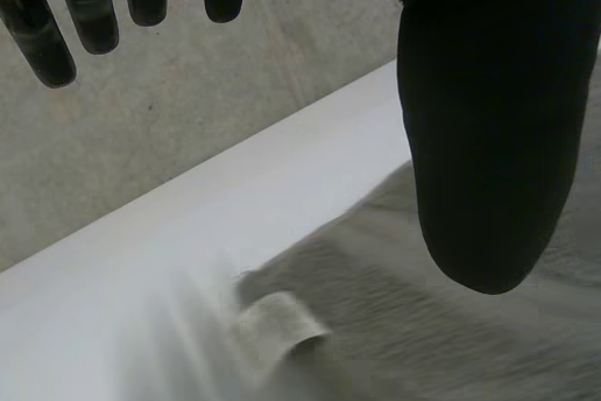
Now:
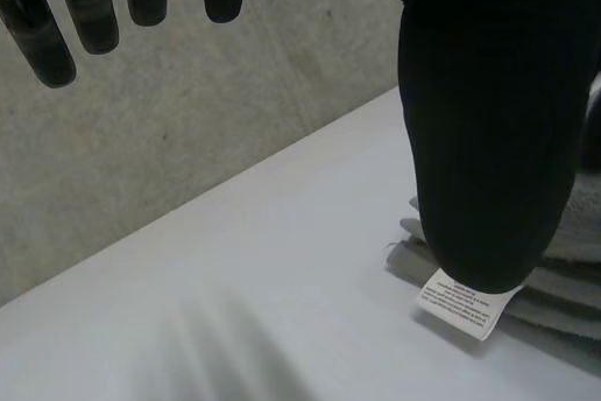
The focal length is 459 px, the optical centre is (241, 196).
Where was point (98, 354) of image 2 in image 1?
[78, 331]
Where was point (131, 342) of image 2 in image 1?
[113, 317]
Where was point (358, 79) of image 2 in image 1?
[352, 52]
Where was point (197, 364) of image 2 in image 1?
[184, 338]
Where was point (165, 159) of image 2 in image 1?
[152, 131]
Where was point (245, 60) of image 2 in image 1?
[235, 28]
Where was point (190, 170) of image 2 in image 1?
[177, 144]
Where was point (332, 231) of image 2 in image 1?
[329, 200]
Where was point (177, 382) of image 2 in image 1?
[163, 357]
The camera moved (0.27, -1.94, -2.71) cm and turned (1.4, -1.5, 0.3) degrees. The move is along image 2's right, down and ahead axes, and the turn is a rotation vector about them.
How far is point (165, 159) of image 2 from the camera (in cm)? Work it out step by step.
In image 1: (152, 131)
Lens distortion: small
With the camera's turn undone = (152, 131) rotated by (-1.4, 1.5, -0.3) degrees = (164, 143)
Disparity in y = 143 - 159 = -16 px
Pixels from centre = 143 - 196 = -53 px
Depth = (focal length * move down - pixels from centre * move ahead) / disparity = (459 * (-1.94) - (-53) * (-2.71)) / (-16) = (-890.46 - 143.63) / (-16) = -1034.09 / (-16) = 64.6 cm
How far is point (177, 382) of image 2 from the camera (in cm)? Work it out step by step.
In image 1: (163, 357)
Lens distortion: small
With the camera's turn undone = (163, 357) rotated by (-1.4, 1.5, -0.3) degrees = (176, 369)
Disparity in y = 369 - 382 = -13 px
Pixels from centre = 369 - 196 = 173 px
Depth = (focal length * move down - pixels from centre * move ahead) / disparity = (459 * (-1.94) - 173 * (-2.71)) / (-13) = (-890.46 - (-468.83)) / (-13) = -421.63 / (-13) = 32.4 cm
